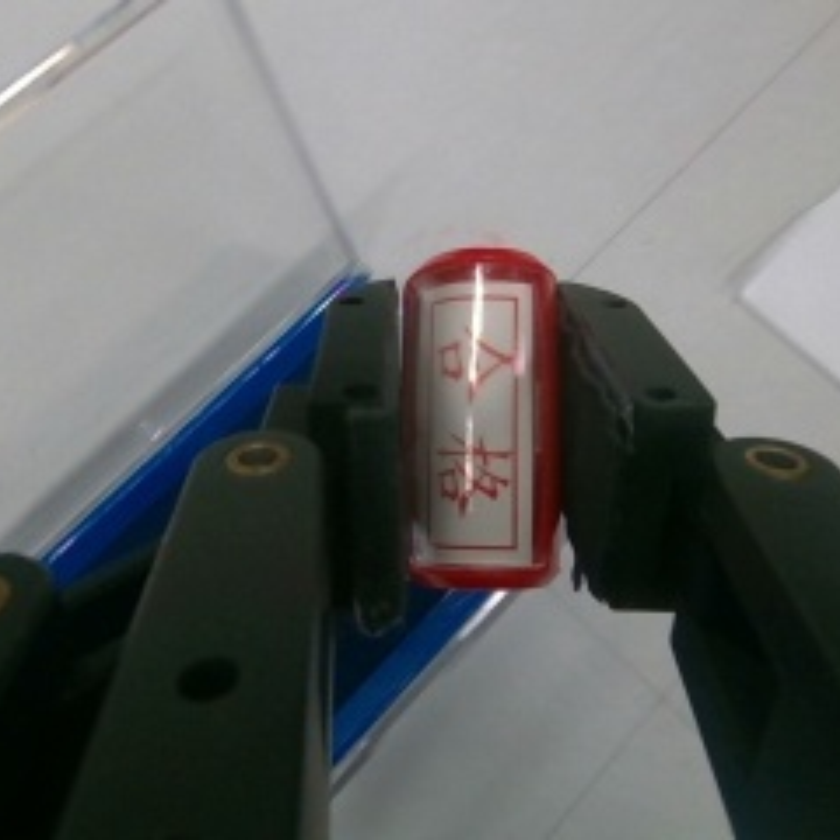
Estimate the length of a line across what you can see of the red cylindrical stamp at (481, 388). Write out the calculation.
Real size ≈ 4.4 cm
Endpoints: (481, 250), (481, 586)
Size in pixels = 586 - 250 = 336 px
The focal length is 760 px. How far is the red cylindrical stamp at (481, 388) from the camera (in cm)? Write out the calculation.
Distance from the camera = focal length · real size / size in pixels = 760 · 4.4 / 336 = 10.0 cm
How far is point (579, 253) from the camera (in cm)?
22.0
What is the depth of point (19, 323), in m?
0.208
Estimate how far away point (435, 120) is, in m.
0.229
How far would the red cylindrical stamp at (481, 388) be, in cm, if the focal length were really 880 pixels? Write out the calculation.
Distance from the camera = focal length · real size / size in pixels = 880 · 4.4 / 336 = 11.5 cm
